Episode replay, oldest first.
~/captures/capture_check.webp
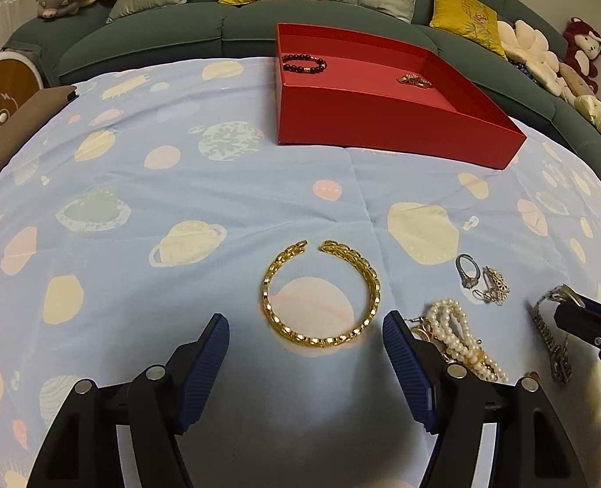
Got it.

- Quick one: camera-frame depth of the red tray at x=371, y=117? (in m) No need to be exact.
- about 0.18 meters
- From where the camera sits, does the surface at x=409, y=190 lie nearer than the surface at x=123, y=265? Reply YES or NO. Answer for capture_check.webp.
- NO
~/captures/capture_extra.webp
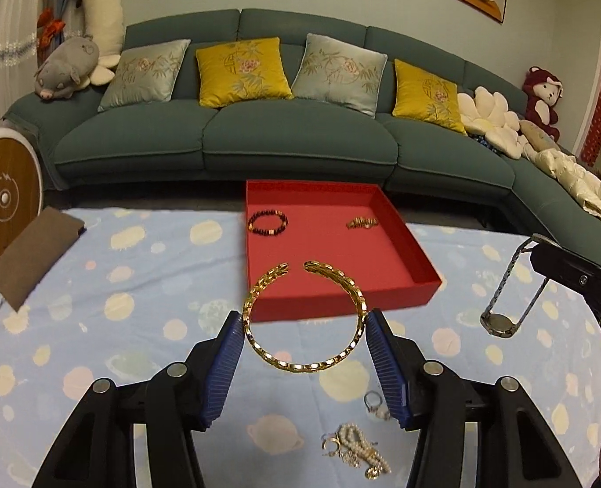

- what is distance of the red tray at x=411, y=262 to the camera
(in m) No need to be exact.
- about 0.38 meters
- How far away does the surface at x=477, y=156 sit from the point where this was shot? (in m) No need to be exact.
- about 0.98 meters
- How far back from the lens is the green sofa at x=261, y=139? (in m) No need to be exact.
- about 0.85 meters
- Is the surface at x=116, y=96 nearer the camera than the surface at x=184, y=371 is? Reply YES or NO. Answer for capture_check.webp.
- NO
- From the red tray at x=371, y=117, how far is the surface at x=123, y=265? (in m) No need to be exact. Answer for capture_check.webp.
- about 0.19 meters
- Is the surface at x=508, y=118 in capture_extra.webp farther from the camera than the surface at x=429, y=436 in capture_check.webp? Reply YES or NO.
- YES
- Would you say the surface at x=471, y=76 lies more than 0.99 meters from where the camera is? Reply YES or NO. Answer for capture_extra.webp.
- YES
